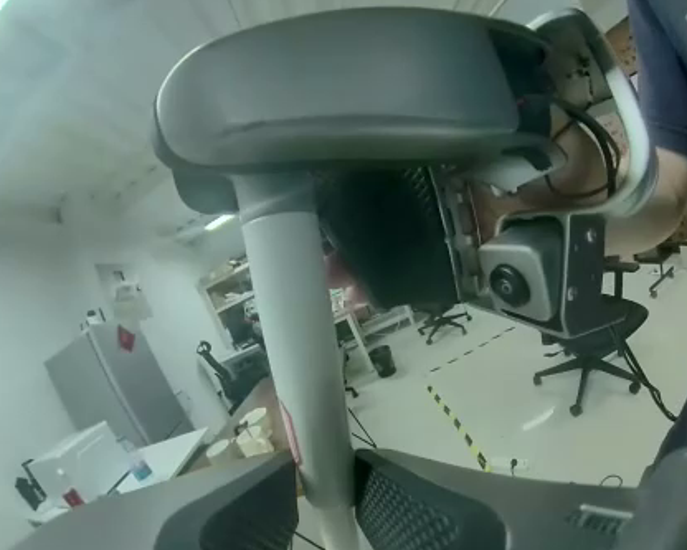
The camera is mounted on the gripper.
Question: what is distance between the spot at (149,362) and the spot at (441,342)
Use meters.
Answer: 2.80

Question: closer one? the spot at (164,253) / the spot at (383,425)
Answer: spot at (383,425)

Question: is the spot at (428,360) closer than 4 m to the camera
Answer yes or no.
Answer: Yes.

